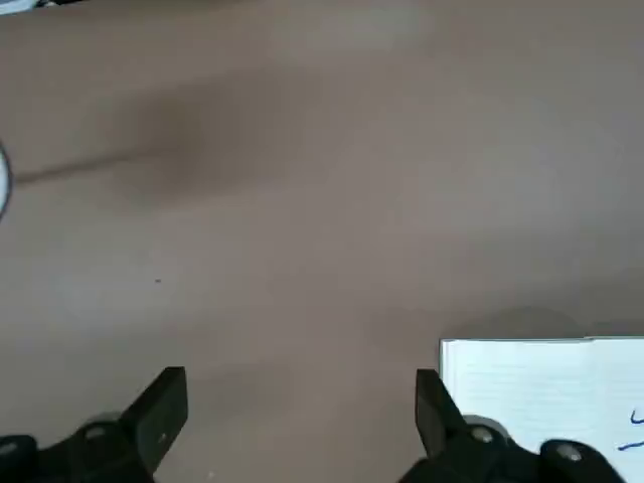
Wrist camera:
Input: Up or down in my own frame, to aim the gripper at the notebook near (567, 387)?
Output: down
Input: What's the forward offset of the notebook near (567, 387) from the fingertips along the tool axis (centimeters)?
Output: 20.0 cm
